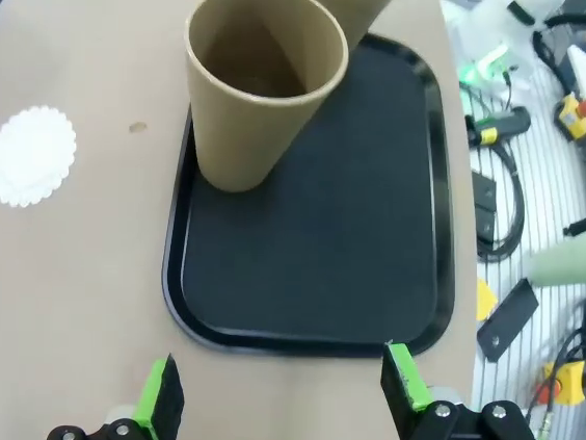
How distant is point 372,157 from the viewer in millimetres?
364

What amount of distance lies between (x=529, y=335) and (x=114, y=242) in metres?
0.637

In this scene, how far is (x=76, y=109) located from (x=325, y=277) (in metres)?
0.275

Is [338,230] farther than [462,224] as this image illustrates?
No

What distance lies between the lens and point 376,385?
308 mm

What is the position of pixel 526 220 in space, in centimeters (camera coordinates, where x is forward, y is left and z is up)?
(60.2, -42.8, 0.3)

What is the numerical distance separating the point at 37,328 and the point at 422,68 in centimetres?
47.6

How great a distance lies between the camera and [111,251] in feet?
0.918

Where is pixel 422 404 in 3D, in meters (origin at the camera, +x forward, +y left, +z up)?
(0.099, -0.039, -0.055)

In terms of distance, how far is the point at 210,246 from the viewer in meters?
0.301

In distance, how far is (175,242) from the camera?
289mm

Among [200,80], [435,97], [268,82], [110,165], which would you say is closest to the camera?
[200,80]

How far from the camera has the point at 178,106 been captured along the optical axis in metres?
0.326

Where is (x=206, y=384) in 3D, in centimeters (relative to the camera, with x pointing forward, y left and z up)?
(27.3, 6.8, -12.9)

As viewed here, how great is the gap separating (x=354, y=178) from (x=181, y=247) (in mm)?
170

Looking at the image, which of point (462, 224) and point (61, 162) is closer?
point (61, 162)

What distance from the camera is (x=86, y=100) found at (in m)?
0.304

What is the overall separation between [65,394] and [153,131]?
23.7 cm

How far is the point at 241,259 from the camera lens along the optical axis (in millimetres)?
305

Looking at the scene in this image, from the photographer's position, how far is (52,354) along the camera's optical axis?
24.5 centimetres

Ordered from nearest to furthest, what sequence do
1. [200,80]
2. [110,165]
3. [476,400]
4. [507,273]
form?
[200,80] < [110,165] < [476,400] < [507,273]

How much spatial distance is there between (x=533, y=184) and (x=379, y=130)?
458mm

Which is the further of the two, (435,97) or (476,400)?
(476,400)
